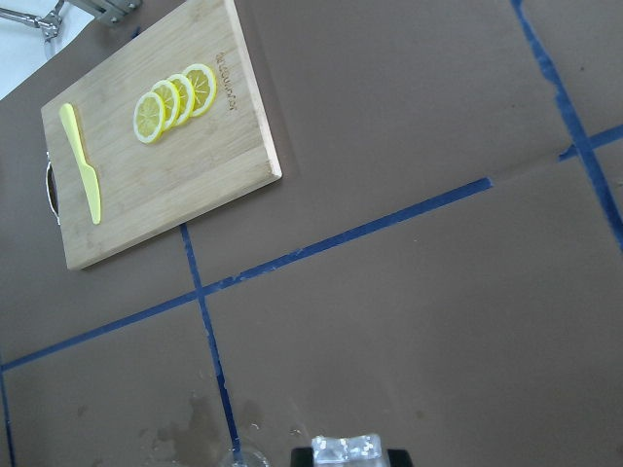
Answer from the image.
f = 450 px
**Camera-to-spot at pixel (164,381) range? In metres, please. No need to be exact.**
0.52 metres

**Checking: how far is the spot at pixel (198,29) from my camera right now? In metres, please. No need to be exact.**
0.51 metres

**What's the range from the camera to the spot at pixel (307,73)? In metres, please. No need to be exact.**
0.46 metres

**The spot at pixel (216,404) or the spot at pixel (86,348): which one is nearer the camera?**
the spot at pixel (216,404)

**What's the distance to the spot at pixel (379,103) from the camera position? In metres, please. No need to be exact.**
0.42 metres

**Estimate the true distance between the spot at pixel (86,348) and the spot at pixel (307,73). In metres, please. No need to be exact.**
0.44 metres

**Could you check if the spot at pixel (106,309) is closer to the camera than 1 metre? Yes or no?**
yes

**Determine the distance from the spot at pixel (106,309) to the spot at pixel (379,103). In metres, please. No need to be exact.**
0.42 metres

